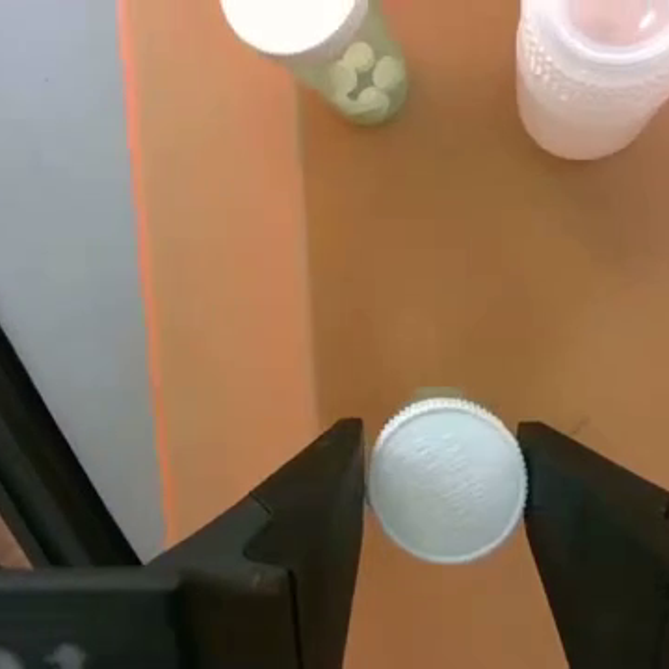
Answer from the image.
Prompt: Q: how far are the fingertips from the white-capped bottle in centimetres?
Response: around 1.6 cm

